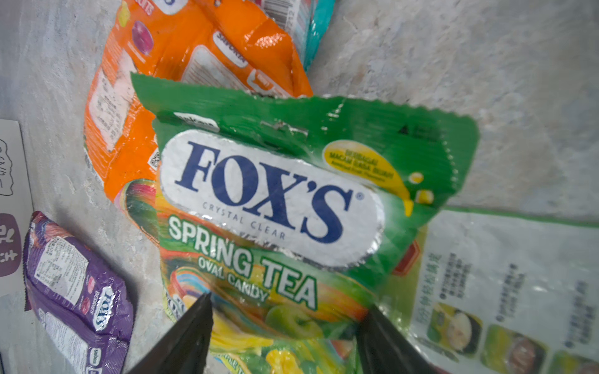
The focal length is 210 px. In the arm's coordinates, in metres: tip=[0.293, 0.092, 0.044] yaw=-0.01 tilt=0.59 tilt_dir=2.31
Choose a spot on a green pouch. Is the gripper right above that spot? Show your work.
Green pouch: at (276, 194)
Spot straight below the gripper: (287, 306)
Gap right in the picture ≈ 0.002 m
Gap up in the picture ≈ 0.049 m
Picture right, in the arm's axes = (cos(yaw), sin(yaw)) = (cos(-0.01), sin(-0.01)) = (1.000, -0.010)
Picture up, in the arm's axes = (-sin(yaw), cos(yaw)) = (0.010, 1.000)
Move = gap right * picture right + gap up * picture up = 0.002 * (1.000, -0.010) + 0.049 * (0.010, 1.000) = (0.002, 0.049) m
New position = tip + move = (0.293, 0.092) + (0.002, 0.049) = (0.295, 0.141) m
Length of the move = sqrt(0.002^2 + 0.049^2) = 0.049 m
Lined up (within 0.02 m)? 0.049 >= 0.02, so no
